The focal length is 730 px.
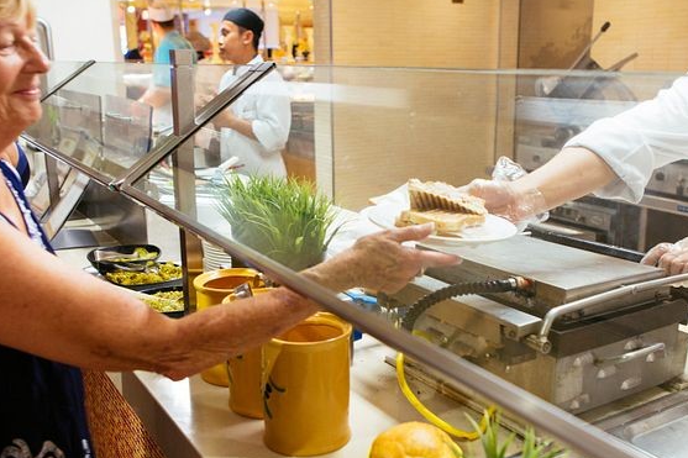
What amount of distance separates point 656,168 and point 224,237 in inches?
38.1

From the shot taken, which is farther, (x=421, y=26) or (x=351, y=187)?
(x=421, y=26)

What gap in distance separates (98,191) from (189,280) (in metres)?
1.96

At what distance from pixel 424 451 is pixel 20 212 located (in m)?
0.86

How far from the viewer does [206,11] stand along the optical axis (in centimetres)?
1632

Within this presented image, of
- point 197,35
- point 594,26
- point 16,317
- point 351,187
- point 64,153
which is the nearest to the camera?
point 16,317

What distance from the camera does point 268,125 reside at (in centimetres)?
192

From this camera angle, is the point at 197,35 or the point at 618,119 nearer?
the point at 618,119

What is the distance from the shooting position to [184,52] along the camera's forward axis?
5.70ft

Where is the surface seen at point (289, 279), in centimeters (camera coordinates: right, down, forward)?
(-7, 7, 101)

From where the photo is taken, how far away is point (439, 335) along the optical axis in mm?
978

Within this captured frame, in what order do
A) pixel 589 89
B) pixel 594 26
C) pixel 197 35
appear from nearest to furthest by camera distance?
1. pixel 589 89
2. pixel 594 26
3. pixel 197 35

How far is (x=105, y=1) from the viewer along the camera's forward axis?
679 cm

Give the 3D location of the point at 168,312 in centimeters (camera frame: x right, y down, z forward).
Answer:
(-47, 23, 197)

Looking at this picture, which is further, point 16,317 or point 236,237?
point 236,237

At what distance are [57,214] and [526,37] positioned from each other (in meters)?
4.44

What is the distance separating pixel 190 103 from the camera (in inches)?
69.1

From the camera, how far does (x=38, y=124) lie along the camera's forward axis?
2931 mm

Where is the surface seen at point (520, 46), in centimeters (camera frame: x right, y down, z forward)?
(151, -156, 620)

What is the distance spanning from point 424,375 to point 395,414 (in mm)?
93

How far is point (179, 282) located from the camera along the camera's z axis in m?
2.42

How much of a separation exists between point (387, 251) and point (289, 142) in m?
0.91

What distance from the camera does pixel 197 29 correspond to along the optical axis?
15.6 metres
